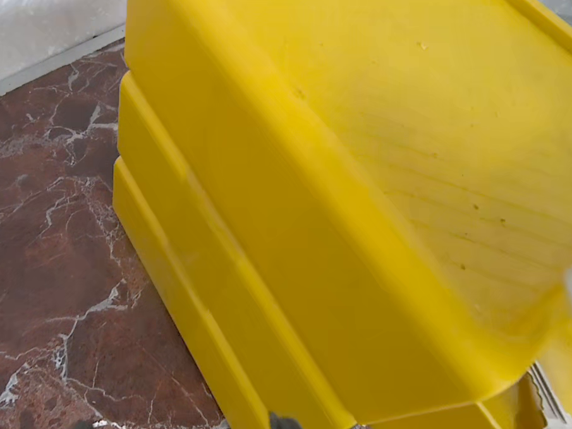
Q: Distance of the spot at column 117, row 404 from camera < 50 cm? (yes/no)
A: yes
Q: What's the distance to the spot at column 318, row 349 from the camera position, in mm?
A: approximately 179 mm
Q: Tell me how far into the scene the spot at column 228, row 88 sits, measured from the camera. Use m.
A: approximately 0.158 m
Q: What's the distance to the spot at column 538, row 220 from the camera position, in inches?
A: approximately 6.7 in
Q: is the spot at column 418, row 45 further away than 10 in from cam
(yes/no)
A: no
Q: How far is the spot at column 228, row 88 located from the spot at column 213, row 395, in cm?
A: approximately 22.5 cm
